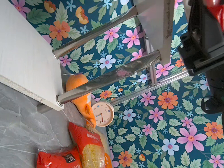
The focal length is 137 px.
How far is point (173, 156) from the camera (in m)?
0.753
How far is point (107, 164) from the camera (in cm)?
57.0
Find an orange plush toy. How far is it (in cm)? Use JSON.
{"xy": [82, 105], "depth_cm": 56.7}
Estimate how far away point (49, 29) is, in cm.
52.2
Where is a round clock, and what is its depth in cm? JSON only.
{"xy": [102, 113], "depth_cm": 69.5}
